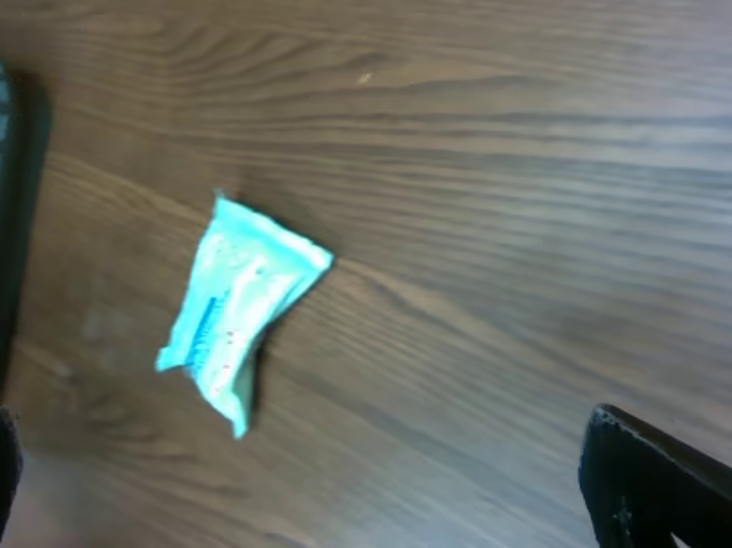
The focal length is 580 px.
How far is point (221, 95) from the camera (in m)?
0.394
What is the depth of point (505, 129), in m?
0.291
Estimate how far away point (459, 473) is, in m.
0.295
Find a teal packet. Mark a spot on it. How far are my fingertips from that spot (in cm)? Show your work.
Where the fingertips would meet: at (295, 436), depth ≈ 9.5 cm
Teal packet: at (260, 264), depth ≈ 33.4 cm
Forward = object depth - fingertip depth = 33.4 - 9.5 = 23.9 cm
Right of the fingertips ≈ -2.1 cm
Down from the fingertips ≈ -1.1 cm
Total distance = √(forward² + right² + down²) = √(23.9² + (-2.1)² + (-1.1)²) = 24.0 cm
